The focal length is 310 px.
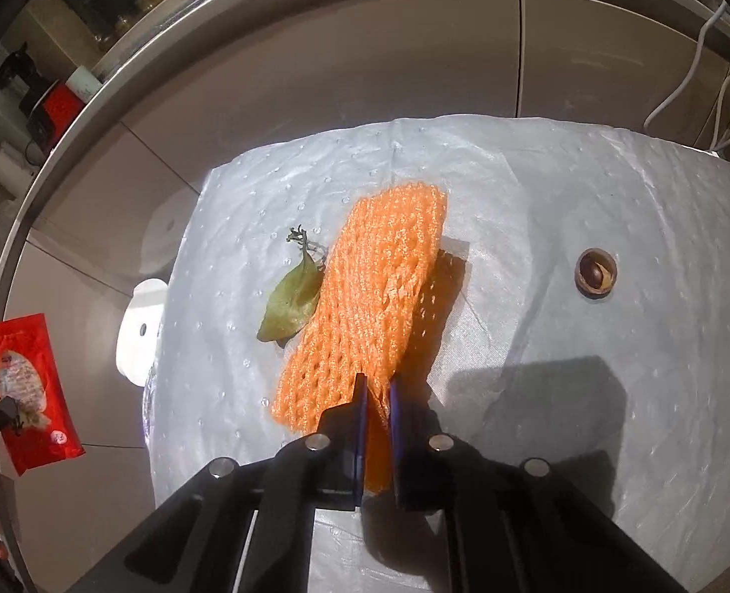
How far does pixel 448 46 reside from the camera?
201mm

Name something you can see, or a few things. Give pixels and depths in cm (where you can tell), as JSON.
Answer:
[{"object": "orange foam fruit net", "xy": [379, 272]}, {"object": "small brown nut shell", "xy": [596, 270], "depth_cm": 12.7}, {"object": "green leaf", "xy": [290, 298], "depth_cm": 17.4}, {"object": "grey dimpled sheet", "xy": [578, 177], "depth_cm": 15.8}]

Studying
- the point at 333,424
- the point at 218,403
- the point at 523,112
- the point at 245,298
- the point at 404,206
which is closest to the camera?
the point at 333,424

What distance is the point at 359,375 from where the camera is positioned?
0.115 meters

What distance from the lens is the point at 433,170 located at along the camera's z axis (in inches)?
7.43

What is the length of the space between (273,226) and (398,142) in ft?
0.363

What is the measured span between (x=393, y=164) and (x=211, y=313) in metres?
0.165

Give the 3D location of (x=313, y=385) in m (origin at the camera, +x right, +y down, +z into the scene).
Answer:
(-0.023, 0.038, 0.129)

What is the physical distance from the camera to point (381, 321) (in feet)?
0.383

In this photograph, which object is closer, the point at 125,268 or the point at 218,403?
the point at 218,403

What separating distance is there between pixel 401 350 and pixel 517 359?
0.064 m

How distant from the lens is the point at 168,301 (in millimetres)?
233

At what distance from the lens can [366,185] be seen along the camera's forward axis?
200 mm

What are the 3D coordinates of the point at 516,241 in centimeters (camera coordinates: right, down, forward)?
(8.4, -3.1, 15.6)

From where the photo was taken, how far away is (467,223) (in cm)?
16.8

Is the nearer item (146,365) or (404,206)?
(404,206)

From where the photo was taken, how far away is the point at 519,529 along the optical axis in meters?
0.050

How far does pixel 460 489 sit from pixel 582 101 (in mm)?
367
